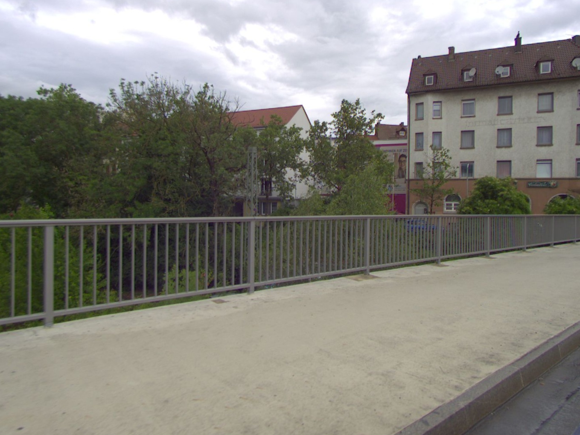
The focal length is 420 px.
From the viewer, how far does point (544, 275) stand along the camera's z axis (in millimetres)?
8234

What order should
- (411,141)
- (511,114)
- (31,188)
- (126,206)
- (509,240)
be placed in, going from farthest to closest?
(411,141)
(511,114)
(31,188)
(126,206)
(509,240)

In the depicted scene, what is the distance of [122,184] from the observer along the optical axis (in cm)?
3218

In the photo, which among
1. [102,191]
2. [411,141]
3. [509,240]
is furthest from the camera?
[411,141]

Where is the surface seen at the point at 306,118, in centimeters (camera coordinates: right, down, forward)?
(220, -1344, 5899)

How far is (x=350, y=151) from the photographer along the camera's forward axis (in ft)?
123

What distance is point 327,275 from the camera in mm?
16413

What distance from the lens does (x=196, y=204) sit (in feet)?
128

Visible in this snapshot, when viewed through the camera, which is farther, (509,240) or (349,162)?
(349,162)

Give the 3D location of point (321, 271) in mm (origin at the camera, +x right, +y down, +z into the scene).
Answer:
(1254, 2079, 17358)

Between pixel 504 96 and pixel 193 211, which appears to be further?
pixel 504 96

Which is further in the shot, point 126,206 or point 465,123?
point 465,123

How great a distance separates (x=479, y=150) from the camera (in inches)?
1749

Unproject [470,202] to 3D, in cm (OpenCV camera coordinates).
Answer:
(1290, -107, 3117)

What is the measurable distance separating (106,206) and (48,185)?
9819mm

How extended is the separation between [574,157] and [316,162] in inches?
973

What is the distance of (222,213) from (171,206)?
22.4 feet

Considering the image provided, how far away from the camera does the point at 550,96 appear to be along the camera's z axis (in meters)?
42.1

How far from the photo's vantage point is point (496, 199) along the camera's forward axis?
29.9 metres

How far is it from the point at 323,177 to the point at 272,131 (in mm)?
6234

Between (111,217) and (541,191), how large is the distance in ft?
129

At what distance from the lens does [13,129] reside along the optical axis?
4275 cm

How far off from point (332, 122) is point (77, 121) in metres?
25.7
